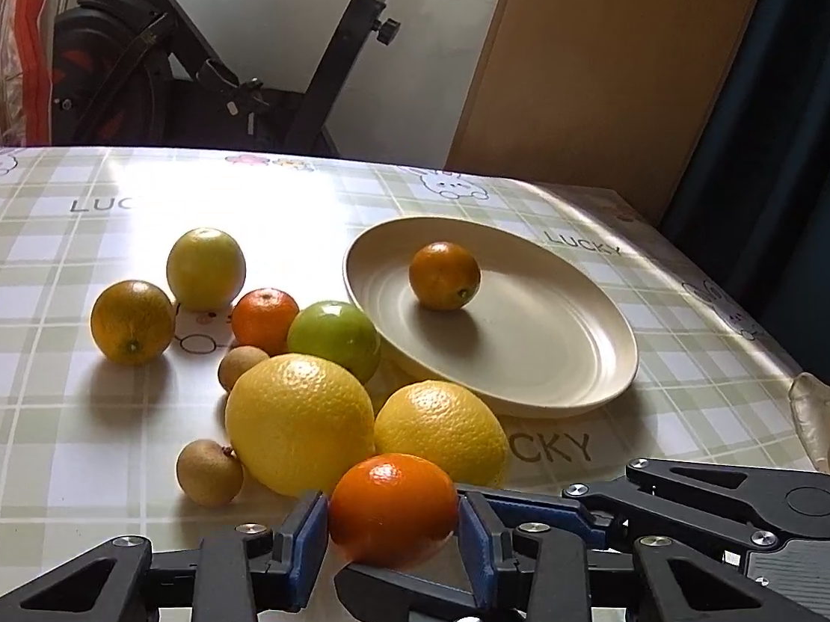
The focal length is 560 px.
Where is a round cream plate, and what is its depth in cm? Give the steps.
Pixel: (552, 376)
Opposite edges: (343, 264), (636, 373)
Apparent size = √((636 − 343)² + (373 − 264)²) = 313 px
True size ≈ 18.6 cm
Depth = focal length × true size / apparent size = 560 × 18.6 / 313 = 33.3 cm
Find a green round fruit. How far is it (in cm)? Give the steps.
Pixel: (335, 339)
Opposite edges: (295, 317), (380, 352)
Apparent size = √((380 − 295)² + (352 − 317)²) = 92 px
True size ≈ 4.3 cm
Depth = focal length × true size / apparent size = 560 × 4.3 / 92 = 26.2 cm
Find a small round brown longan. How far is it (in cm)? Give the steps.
Pixel: (209, 473)
Opposite edges: (210, 439), (210, 507)
Apparent size = 507 − 439 = 68 px
True size ≈ 2.6 cm
Depth = focal length × true size / apparent size = 560 × 2.6 / 68 = 21.4 cm
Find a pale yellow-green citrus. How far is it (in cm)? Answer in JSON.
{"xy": [206, 269], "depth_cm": 28.1}
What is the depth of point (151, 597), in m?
0.089
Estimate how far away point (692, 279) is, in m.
0.522
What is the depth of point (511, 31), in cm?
58.9
